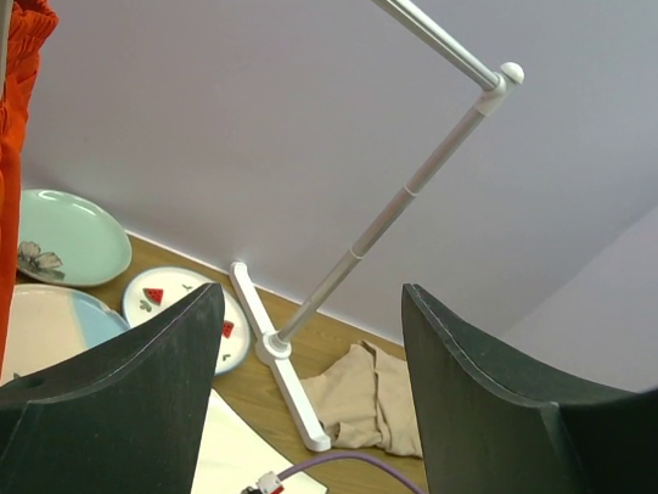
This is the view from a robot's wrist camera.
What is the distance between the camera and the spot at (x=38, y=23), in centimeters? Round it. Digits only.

26

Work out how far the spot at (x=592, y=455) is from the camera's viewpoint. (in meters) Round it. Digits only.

0.05

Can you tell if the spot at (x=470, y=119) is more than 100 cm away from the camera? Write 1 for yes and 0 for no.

0

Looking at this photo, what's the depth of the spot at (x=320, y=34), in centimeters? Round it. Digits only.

68

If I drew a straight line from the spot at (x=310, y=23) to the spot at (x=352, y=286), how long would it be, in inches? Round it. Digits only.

20

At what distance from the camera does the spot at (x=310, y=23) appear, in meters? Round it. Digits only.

0.67

